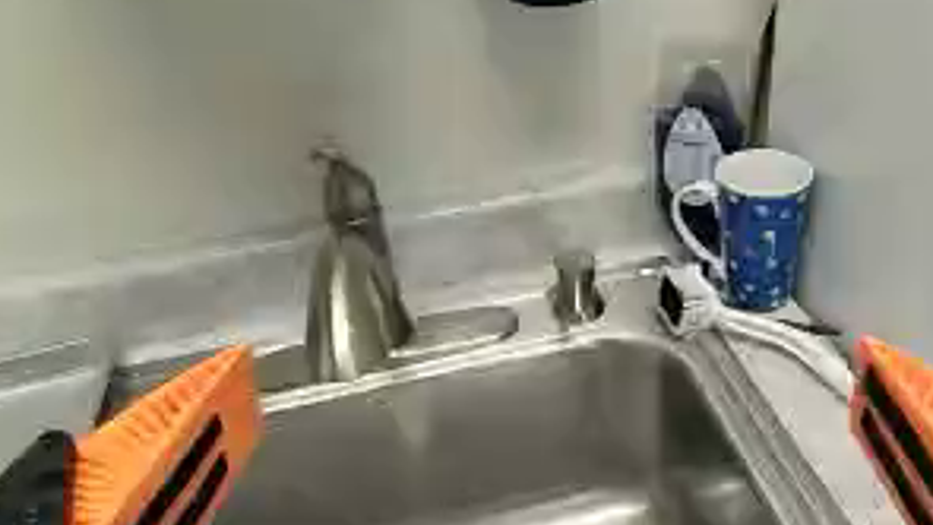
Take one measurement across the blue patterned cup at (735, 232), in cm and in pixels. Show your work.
True size: about 14.0 cm
Edges: (726, 290), (750, 150)
Apparent size = sqrt((750 - 726)^2 + (290 - 150)^2) = 142 px
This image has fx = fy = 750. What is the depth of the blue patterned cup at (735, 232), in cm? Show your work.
Distance = focal length * true size / apparent size = 750 * 14.0 / 142 = 73.9 cm
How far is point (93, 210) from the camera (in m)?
0.71
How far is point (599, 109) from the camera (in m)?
0.79
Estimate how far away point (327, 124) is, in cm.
72.6
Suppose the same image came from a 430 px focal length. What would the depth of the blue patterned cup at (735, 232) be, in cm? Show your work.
Distance = focal length * true size / apparent size = 430 * 14.0 / 142 = 42.4 cm
